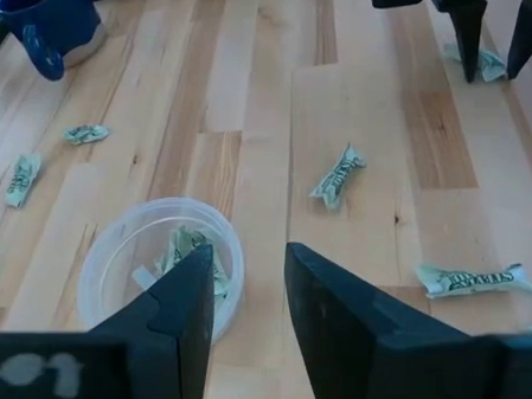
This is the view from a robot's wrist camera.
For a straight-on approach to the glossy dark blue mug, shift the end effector 207 mm left and 108 mm up.
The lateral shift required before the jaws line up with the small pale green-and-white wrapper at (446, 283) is 127 mm right.
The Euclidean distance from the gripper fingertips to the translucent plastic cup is 179 mm.
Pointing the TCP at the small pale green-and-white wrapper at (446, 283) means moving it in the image down.
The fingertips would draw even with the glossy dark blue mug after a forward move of 380 mm.
